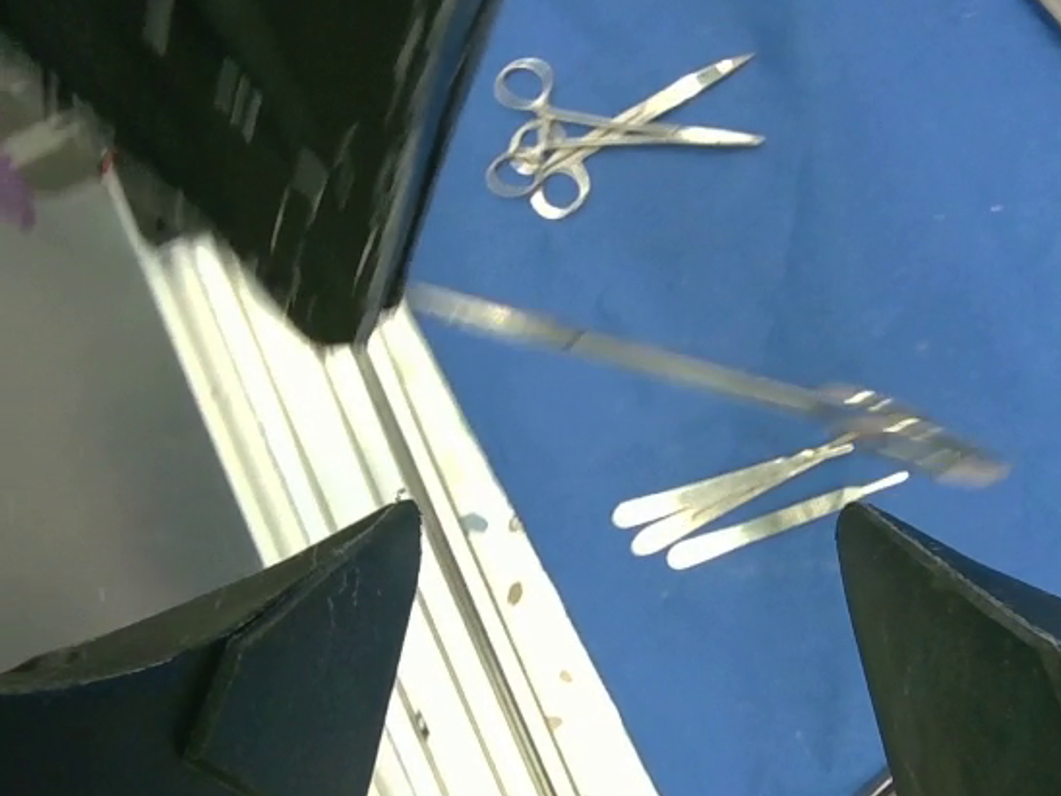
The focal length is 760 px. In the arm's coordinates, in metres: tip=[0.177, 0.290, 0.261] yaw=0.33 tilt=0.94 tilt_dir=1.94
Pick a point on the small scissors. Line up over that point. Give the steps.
Small scissors: pixel (552, 155)
Where the gripper would land: (659, 492)
Gap right in the image ≈ -0.055 m
Gap up in the image ≈ 0.176 m
Image right, in the arm's axes = (cos(yaw), sin(yaw)) = (cos(0.33), sin(0.33)) = (0.946, 0.324)
Image up, in the arm's axes = (-sin(yaw), cos(yaw)) = (-0.324, 0.946)
Move = gap right × image right + gap up × image up = -0.055 × (0.946, 0.324) + 0.176 × (-0.324, 0.946) = (-0.109, 0.149) m
Target = tip + move = (0.177, 0.290) + (-0.109, 0.149) = (0.068, 0.439) m
Length of the move = √((-0.109)² + 0.149²) = 0.185 m
Lined up before the move (within 0.02 m)? 0.185 ≥ 0.02, so no
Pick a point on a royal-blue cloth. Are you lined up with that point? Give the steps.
Royal-blue cloth: pixel (957, 231)
Where the gripper would land: (659, 492)
Gap right in the image ≈ 0.153 m
Gap up in the image ≈ 0.133 m
Image right, in the arm's axes = (cos(yaw), sin(yaw)) = (cos(0.33), sin(0.33)) = (0.946, 0.324)
Image up, in the arm's axes = (-sin(yaw), cos(yaw)) = (-0.324, 0.946)
Move = gap right × image right + gap up × image up = 0.153 × (0.946, 0.324) + 0.133 × (-0.324, 0.946) = (0.102, 0.175) m
Target = tip + move = (0.177, 0.290) + (0.102, 0.175) = (0.279, 0.465) m
Length of the move = √(0.102² + 0.175²) = 0.203 m
Lined up (within 0.02 m)? 0.203 ≥ 0.02, so no
